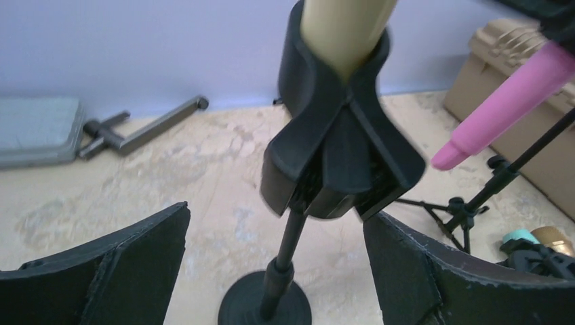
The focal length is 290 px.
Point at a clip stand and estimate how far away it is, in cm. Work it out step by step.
Location: (344, 164)
Opposite edges: (263, 163), (399, 196)
Size in pixels = √((399 - 263)² + (196 - 163)²) = 140 px
Real size ≈ 4.7 cm
Distance from the camera = focal length · real size / size in pixels = 290 · 4.7 / 140 = 9.7 cm
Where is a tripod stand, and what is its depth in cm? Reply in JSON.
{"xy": [462, 210], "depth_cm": 41.8}
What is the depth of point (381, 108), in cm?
10.3
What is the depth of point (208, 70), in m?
0.554
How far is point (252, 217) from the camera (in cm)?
43.3
